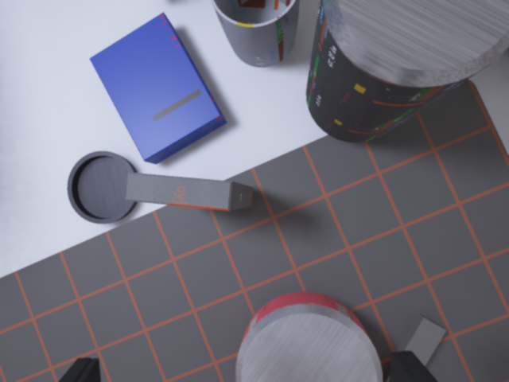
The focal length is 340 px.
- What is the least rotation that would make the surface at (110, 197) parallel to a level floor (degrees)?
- 0 degrees
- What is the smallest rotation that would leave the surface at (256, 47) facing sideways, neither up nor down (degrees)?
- 1 degree
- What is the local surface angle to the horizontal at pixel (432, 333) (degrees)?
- 0 degrees
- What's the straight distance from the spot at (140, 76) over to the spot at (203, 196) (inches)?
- 4.8 inches
